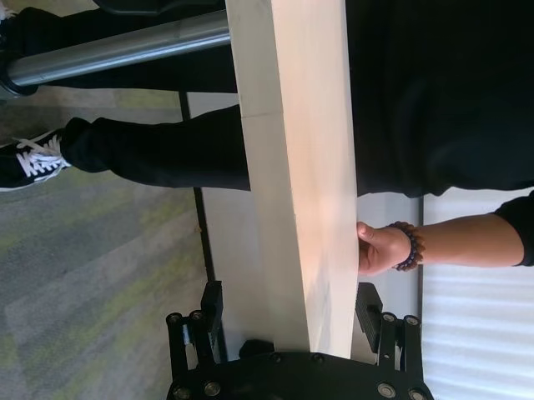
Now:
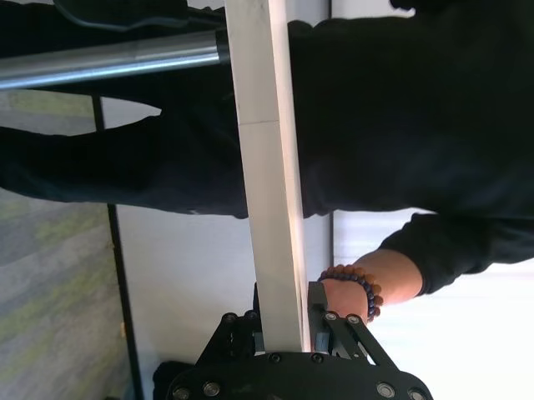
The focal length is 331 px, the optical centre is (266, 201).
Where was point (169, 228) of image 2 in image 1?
[252, 213]
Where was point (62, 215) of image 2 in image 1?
[159, 202]
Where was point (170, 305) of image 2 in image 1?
[254, 286]
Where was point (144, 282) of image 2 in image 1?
[229, 265]
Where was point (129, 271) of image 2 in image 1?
[215, 253]
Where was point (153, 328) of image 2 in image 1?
[238, 308]
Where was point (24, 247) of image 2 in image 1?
[132, 231]
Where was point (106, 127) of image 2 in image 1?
[191, 116]
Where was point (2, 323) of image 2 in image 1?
[120, 297]
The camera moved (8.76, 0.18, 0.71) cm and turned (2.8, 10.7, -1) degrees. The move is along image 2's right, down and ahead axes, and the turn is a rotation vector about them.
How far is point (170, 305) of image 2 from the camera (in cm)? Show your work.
In image 1: (254, 286)
Lens distortion: small
With the camera's turn undone = (254, 286) rotated by (-2.8, -10.7, 1) degrees = (189, 305)
Disparity in x = 189 - 170 = 19 px
Pixels from centre = 189 - 266 = -77 px
Depth = (focal length × move right - pixels from centre × move ahead) / disparity = (331 × 8.76 - (-77) × 0.71) / 19 = (2899.56 - (-54.67)) / 19 = 2954.23 / 19 = 155.5 cm
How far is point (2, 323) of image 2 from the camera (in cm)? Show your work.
In image 1: (120, 297)
Lens distortion: small
With the camera's turn undone = (120, 297) rotated by (-2.8, -10.7, 1) degrees = (33, 323)
Disparity in x = 33 - 2 = 31 px
Pixels from centre = 33 - 266 = -233 px
Depth = (focal length × move right - pixels from centre × move ahead) / disparity = (331 × 8.76 - (-233) × 0.71) / 31 = (2899.56 - (-165.43)) / 31 = 3064.99 / 31 = 98.9 cm
